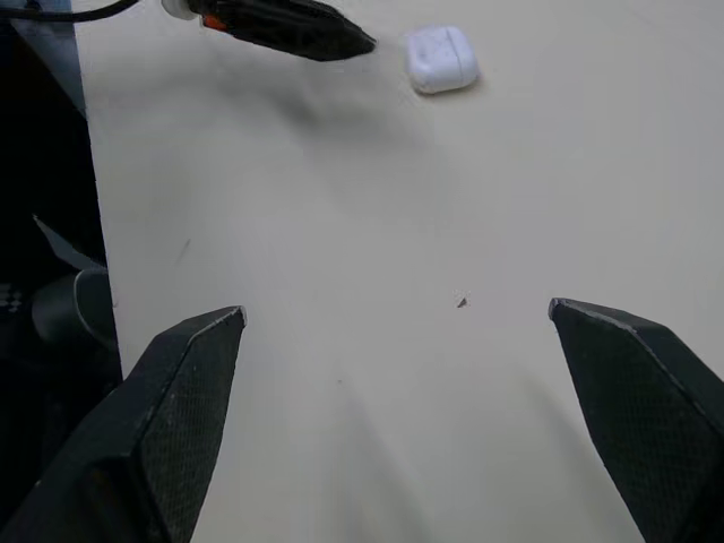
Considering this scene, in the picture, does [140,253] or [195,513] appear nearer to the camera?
[195,513]

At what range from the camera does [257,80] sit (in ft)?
1.008

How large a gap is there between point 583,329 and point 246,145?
24.2cm

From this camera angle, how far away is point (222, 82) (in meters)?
0.311

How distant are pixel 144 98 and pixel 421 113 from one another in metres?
0.198

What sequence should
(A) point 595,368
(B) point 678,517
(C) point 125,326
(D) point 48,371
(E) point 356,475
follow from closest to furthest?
(B) point 678,517
(A) point 595,368
(E) point 356,475
(C) point 125,326
(D) point 48,371

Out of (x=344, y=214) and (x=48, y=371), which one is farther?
(x=48, y=371)

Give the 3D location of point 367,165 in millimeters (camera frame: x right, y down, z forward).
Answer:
(2, -64, 259)

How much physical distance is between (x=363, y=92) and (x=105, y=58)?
0.216 m

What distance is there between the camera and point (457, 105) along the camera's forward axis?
275mm

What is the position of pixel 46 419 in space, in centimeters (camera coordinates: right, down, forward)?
(-21.2, 9.7, 29.1)

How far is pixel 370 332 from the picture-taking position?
202 mm

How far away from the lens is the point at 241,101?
0.299m

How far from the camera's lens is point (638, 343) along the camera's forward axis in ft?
0.235

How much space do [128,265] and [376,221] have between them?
0.138 m

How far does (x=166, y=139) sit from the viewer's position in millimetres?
288

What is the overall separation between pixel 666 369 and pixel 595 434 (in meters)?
0.025

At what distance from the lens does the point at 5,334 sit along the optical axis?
33.8cm

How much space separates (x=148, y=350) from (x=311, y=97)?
256mm

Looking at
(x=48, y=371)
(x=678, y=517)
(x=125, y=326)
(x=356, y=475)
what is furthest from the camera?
(x=48, y=371)

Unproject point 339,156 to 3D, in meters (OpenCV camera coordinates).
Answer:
(-0.014, -0.071, 0.265)

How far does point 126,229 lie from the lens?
25.3 centimetres

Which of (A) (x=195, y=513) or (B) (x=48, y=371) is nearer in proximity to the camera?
(A) (x=195, y=513)
